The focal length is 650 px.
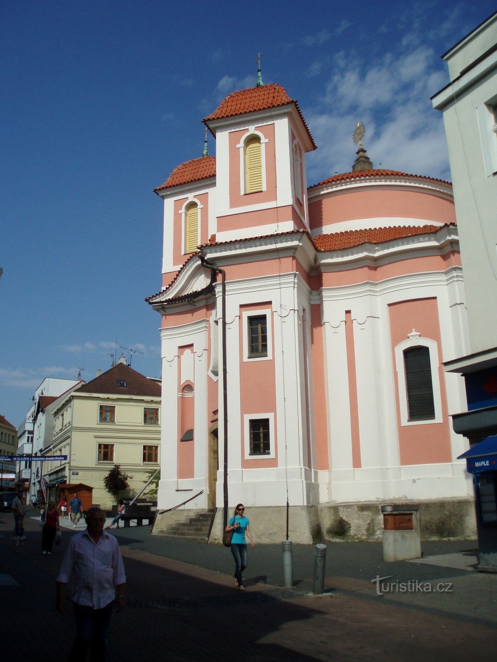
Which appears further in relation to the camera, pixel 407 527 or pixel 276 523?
pixel 276 523

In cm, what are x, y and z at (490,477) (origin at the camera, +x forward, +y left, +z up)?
(1219, -455, -277)

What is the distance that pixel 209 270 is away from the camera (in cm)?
2355

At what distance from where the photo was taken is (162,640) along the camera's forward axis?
784cm

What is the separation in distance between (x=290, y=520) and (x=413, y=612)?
927 centimetres

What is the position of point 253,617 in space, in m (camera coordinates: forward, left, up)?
(9.29, -0.07, -4.11)

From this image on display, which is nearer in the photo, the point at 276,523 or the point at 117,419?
the point at 276,523

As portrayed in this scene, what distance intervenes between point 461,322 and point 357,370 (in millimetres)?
3651

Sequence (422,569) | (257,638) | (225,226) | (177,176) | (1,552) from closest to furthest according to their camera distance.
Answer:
(257,638) → (422,569) → (1,552) → (225,226) → (177,176)

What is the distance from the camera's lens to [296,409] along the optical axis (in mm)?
19453

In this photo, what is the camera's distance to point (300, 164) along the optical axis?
79.2 ft

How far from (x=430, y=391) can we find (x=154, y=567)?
1057cm

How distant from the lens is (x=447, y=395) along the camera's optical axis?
20141 mm

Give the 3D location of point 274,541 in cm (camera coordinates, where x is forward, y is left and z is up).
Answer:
(1831, -74, -597)

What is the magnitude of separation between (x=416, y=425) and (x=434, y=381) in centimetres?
154

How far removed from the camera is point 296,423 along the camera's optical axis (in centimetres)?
1934

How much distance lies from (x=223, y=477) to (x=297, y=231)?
7.97 m

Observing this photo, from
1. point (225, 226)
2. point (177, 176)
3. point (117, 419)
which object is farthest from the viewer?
point (117, 419)

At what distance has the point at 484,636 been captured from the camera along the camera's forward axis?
7848 millimetres

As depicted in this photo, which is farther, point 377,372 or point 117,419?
point 117,419

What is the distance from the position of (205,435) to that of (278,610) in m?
13.6

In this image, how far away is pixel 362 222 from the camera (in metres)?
24.8

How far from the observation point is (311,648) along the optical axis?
7.44 metres
